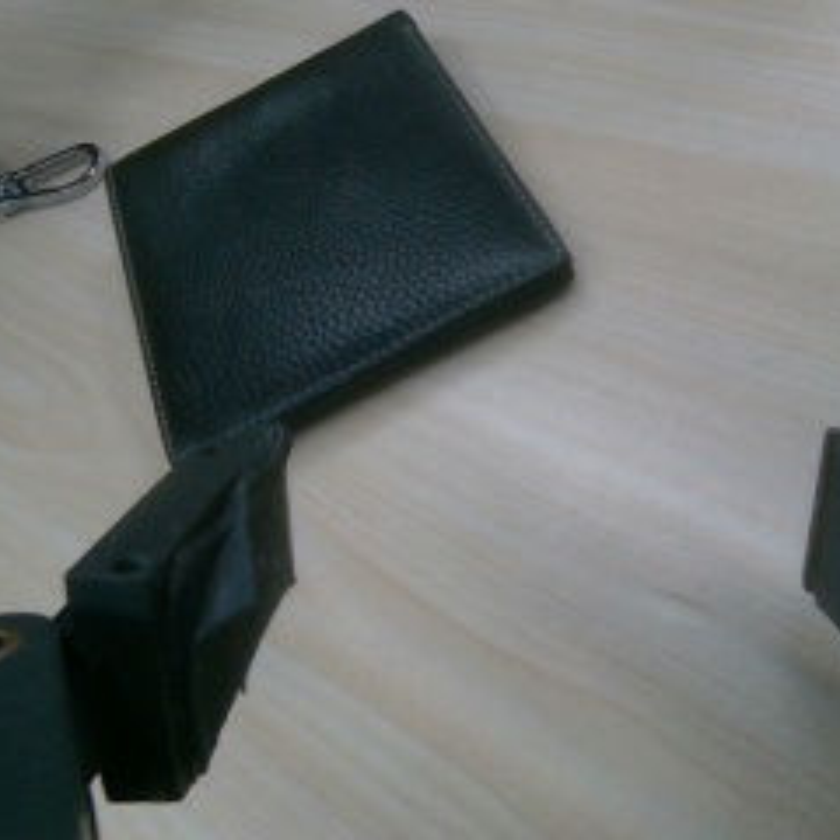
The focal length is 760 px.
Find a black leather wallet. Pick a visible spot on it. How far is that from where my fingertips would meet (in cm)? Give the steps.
Where the fingertips would meet: pixel (538, 463), depth ≈ 11.2 cm
Black leather wallet: pixel (337, 232), depth ≈ 19.0 cm
Forward = object depth − fingertip depth = 19.0 − 11.2 = 7.8 cm
Right of the fingertips ≈ -4.4 cm
Down from the fingertips ≈ -5.3 cm
Straight-line distance = √(forward² + right² + down²) = √(7.8² + (-4.4)² + (-5.3)²) = 10.4 cm
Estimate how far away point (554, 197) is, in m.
0.189
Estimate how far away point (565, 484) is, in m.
0.153
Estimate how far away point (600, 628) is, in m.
0.138
